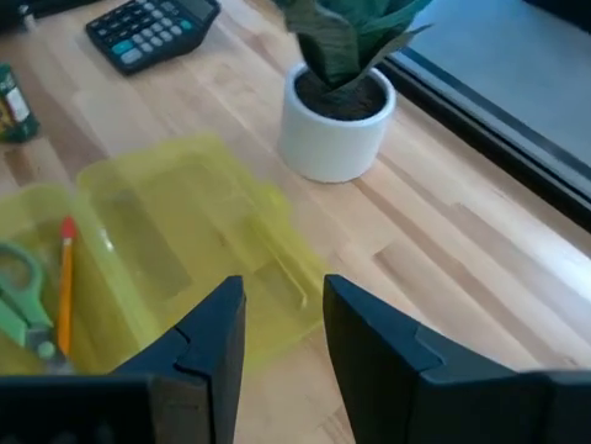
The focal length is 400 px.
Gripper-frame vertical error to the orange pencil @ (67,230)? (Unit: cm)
down by 6.8 centimetres
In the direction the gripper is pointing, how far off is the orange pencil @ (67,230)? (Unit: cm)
21.8 centimetres
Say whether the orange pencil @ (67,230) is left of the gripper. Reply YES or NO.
YES
